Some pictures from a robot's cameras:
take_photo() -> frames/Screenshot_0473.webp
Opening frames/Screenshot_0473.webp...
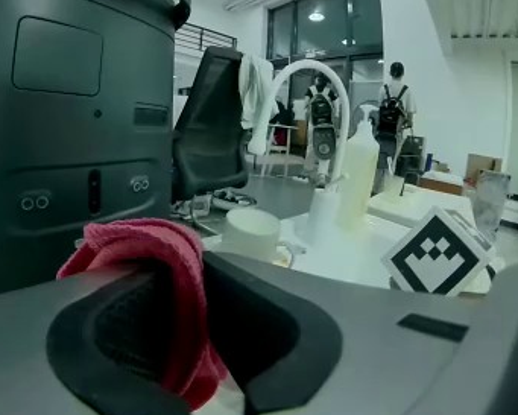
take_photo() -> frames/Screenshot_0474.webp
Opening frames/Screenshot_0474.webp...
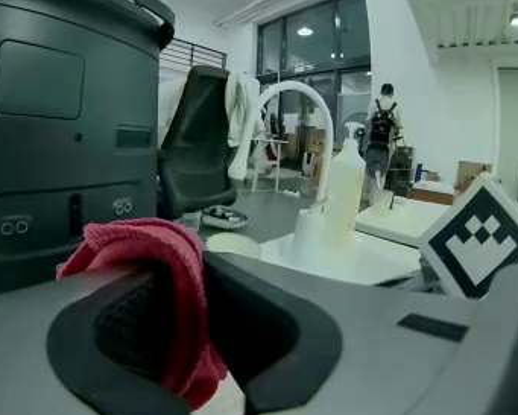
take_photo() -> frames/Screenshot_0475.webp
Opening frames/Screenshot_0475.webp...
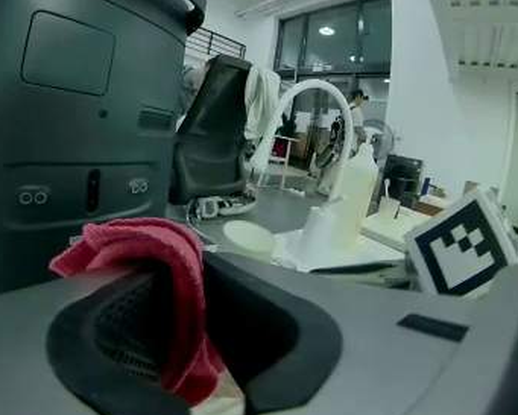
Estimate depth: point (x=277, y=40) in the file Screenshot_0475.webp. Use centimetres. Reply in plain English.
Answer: Along the camera's viewing axis, point (x=277, y=40) in the file Screenshot_0475.webp is 625.8 centimetres out.
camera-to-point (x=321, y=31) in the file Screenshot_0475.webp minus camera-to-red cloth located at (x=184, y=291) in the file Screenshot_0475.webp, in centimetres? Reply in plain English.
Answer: Compared with the red cloth located at (x=184, y=291) in the file Screenshot_0475.webp, point (x=321, y=31) in the file Screenshot_0475.webp is farther from the lens by 545.4 centimetres.
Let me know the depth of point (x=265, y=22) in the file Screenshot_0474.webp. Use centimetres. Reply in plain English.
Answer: The camera sees point (x=265, y=22) in the file Screenshot_0474.webp at a depth of 598.7 centimetres.
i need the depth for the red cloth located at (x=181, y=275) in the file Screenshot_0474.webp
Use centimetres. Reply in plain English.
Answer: Looking through the camera, the red cloth located at (x=181, y=275) in the file Screenshot_0474.webp is about 9.6 centimetres away.
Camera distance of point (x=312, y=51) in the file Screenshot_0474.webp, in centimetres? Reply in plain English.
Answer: Relative to the camera, point (x=312, y=51) in the file Screenshot_0474.webp sits at a depth of 560.0 centimetres.
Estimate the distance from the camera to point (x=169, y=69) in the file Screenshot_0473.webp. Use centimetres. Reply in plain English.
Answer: Point (x=169, y=69) in the file Screenshot_0473.webp is at a depth of 46.6 centimetres.
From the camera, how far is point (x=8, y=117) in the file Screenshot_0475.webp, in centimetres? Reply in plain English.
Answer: Looking through the camera, point (x=8, y=117) in the file Screenshot_0475.webp is about 19.0 centimetres away.
